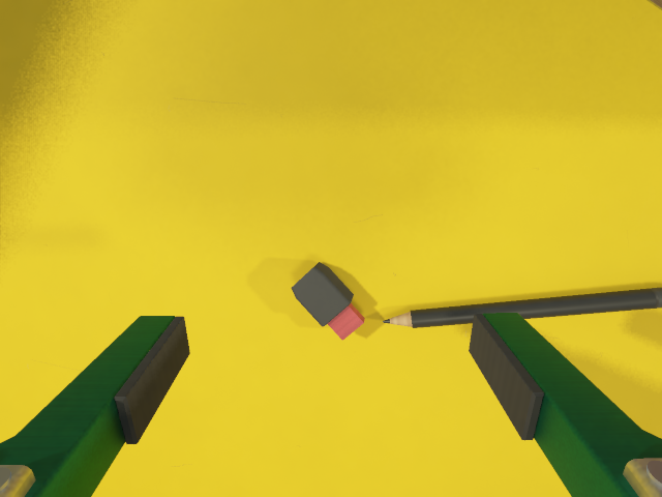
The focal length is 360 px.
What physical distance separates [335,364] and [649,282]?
168 mm

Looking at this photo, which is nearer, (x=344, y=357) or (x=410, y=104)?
(x=410, y=104)

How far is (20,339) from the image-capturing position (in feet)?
0.841

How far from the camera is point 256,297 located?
0.719 feet

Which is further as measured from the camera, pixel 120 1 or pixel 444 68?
pixel 120 1

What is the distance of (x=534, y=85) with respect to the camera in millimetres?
175

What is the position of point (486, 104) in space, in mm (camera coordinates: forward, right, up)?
(180, 77, 72)

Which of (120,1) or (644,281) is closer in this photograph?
(644,281)

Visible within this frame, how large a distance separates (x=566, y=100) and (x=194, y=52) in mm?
194

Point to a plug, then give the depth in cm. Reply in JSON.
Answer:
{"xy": [328, 300], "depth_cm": 19.3}

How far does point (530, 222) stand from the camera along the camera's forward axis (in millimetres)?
185

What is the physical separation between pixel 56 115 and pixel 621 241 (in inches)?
12.77

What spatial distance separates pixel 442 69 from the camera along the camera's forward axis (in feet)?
0.595

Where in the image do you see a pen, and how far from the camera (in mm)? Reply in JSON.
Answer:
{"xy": [535, 308], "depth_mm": 183}

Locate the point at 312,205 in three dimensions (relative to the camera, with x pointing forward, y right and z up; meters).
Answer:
(0.204, -0.010, 0.024)

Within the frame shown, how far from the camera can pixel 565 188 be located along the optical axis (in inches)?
7.09

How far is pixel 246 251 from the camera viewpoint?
21.5 cm

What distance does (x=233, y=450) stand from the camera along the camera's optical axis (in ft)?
0.786

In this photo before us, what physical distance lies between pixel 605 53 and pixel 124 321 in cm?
30.5
